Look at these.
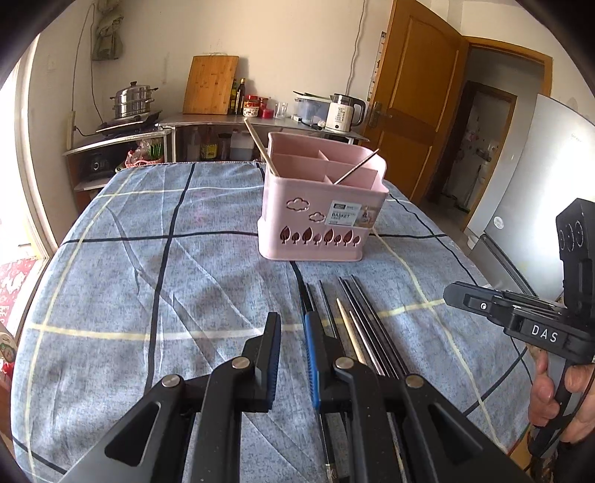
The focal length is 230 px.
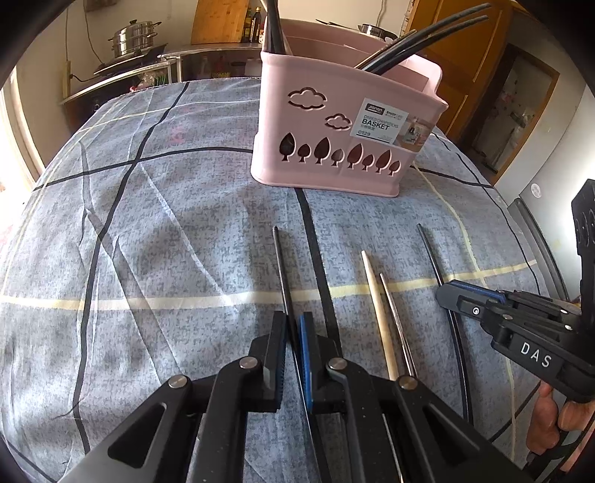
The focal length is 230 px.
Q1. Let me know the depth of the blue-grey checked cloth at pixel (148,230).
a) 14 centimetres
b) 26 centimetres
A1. a

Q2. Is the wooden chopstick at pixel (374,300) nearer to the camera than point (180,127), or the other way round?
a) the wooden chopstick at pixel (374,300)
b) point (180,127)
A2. a

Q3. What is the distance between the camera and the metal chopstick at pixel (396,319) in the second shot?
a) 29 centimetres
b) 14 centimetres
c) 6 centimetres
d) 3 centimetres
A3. b

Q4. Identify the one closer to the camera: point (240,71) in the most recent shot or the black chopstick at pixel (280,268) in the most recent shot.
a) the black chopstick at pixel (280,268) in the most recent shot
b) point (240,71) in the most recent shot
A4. a

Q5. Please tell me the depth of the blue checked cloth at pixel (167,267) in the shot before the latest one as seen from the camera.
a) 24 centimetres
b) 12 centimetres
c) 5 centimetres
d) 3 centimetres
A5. a

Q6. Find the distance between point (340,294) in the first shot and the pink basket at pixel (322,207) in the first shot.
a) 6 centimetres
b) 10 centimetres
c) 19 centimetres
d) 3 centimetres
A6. b

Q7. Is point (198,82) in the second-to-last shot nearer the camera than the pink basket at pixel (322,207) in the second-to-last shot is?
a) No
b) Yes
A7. a

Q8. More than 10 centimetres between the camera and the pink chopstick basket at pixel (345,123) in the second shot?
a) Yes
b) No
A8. a

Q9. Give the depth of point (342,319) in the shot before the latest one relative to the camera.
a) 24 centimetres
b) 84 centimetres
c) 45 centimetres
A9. a

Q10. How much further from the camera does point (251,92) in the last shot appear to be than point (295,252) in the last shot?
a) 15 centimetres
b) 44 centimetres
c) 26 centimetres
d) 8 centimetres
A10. a

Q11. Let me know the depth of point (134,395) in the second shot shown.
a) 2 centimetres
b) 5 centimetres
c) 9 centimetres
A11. c

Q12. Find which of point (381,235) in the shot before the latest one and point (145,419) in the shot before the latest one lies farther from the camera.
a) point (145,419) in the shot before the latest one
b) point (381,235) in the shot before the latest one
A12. b

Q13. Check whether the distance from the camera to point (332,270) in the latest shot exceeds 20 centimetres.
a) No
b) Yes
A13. a

